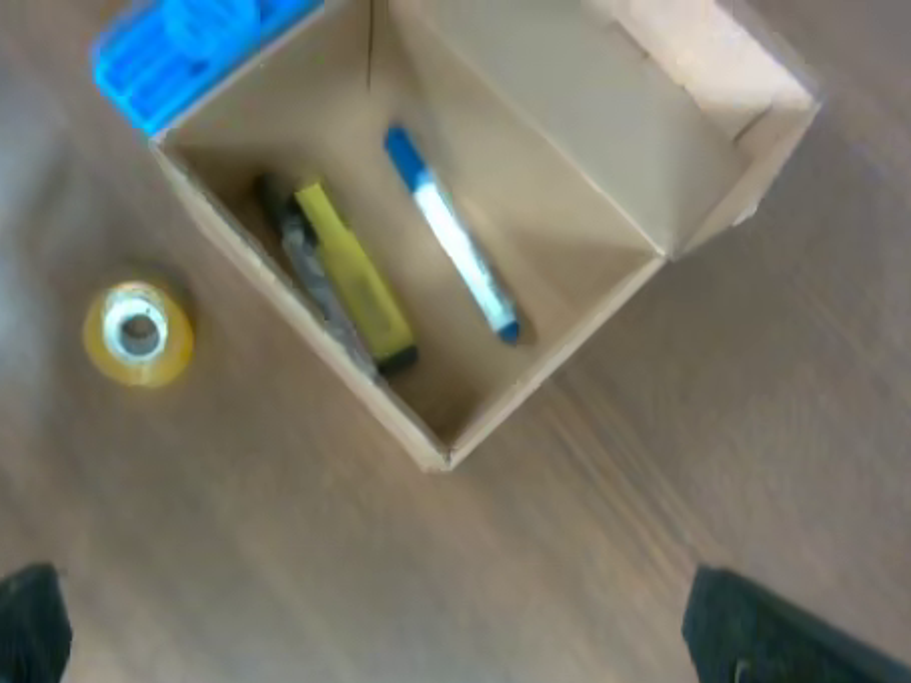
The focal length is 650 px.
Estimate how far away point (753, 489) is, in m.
0.370
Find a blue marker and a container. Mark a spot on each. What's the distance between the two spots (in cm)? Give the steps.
Blue marker: at (451, 237), depth ≈ 37.8 cm
Container: at (549, 121), depth ≈ 29.5 cm
Difference in the image plane ≈ 5.2 cm
Depth difference = 37.8 - 29.5 = 8.3 cm
Straight-line distance = √(difference in the image plane² + depth difference²) = √(5.2² + 8.3²) = 9.8 cm
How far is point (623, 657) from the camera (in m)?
0.352
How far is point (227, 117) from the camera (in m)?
0.306
